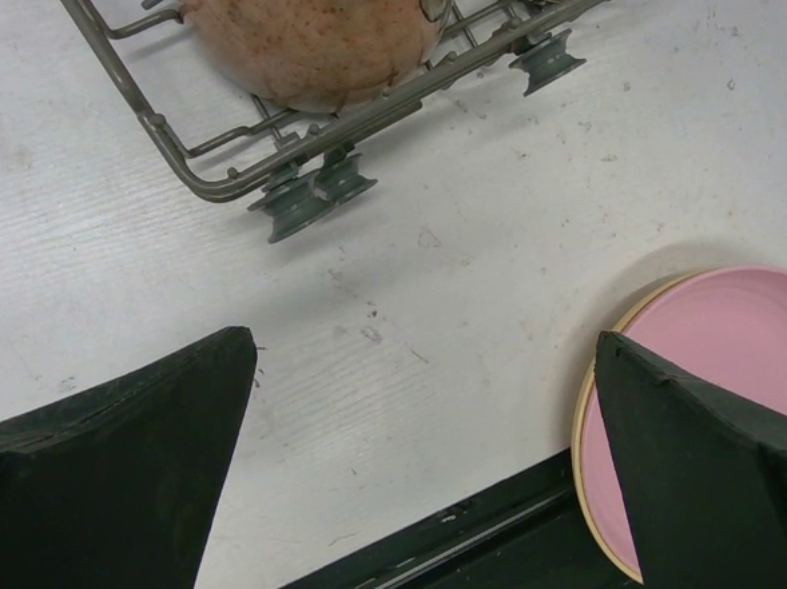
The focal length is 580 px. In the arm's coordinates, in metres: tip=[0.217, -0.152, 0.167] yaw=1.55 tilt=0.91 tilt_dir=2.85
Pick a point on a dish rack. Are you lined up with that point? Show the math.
Dish rack: at (302, 195)
Spot straight below the gripper: (338, 301)
Error right in the picture: about -0.025 m
Error up in the picture: about 0.044 m
Picture right, in the arm's axes = (cos(yaw), sin(yaw)) = (cos(1.55), sin(1.55)) = (0.021, 1.000)
Picture up, in the arm's axes = (-sin(yaw), cos(yaw)) = (-1.000, 0.021)
Move = error right * picture right + error up * picture up = -0.025 * (0.021, 1.000) + 0.044 * (-1.000, 0.021) = (-0.045, -0.024) m
New position = tip + move = (0.217, -0.152) + (-0.045, -0.024) = (0.172, -0.176) m
Distance to move = sqrt((-0.045)^2 + (-0.024)^2) = 0.051 m
Lined up (within 0.02 m)? 0.051 >= 0.02, so no
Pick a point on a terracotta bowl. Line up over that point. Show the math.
Terracotta bowl: at (318, 20)
Spot straight below the gripper: (338, 301)
Error right in the picture: about -0.018 m
Error up in the picture: about 0.114 m
Picture right, in the arm's axes = (cos(yaw), sin(yaw)) = (cos(1.55), sin(1.55)) = (0.021, 1.000)
Picture up, in the arm's axes = (-sin(yaw), cos(yaw)) = (-1.000, 0.021)
Move = error right * picture right + error up * picture up = -0.018 * (0.021, 1.000) + 0.114 * (-1.000, 0.021) = (-0.114, -0.016) m
New position = tip + move = (0.217, -0.152) + (-0.114, -0.016) = (0.103, -0.168) m
Distance to move = sqrt((-0.114)^2 + (-0.016)^2) = 0.115 m
Lined up before moving (within 0.02 m)? 0.115 >= 0.02, so no
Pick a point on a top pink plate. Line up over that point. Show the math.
Top pink plate: at (747, 325)
Spot straight below the gripper: (338, 301)
Error right in the picture: about 0.249 m
Error up in the picture: about -0.018 m
Picture right, in the arm's axes = (cos(yaw), sin(yaw)) = (cos(1.55), sin(1.55)) = (0.021, 1.000)
Picture up, in the arm's axes = (-sin(yaw), cos(yaw)) = (-1.000, 0.021)
Move = error right * picture right + error up * picture up = 0.249 * (0.021, 1.000) + (-0.018) * (-1.000, 0.021) = (0.023, 0.249) m
New position = tip + move = (0.217, -0.152) + (0.023, 0.249) = (0.240, 0.097) m
Distance to move = sqrt(0.023^2 + 0.249^2) = 0.250 m
Lined up before moving (within 0.02 m)? 0.250 >= 0.02, so no
